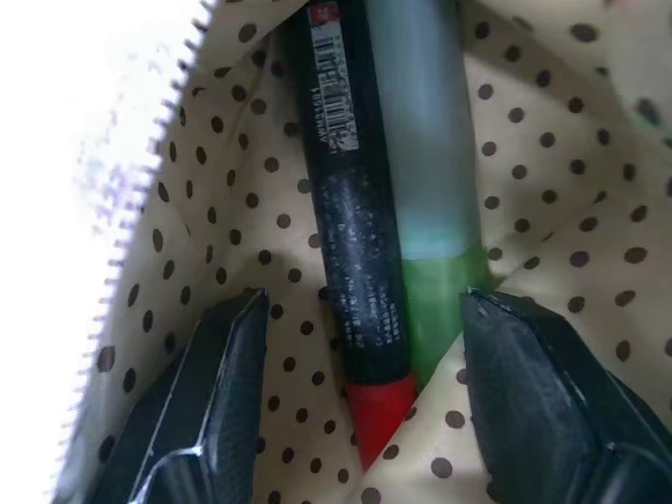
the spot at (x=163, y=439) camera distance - 6.0 cm
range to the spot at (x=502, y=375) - 8.0 cm
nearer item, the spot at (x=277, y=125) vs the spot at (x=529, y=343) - the spot at (x=529, y=343)
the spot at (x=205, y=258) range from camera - 9.3 cm
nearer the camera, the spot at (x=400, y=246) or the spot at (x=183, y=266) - the spot at (x=183, y=266)
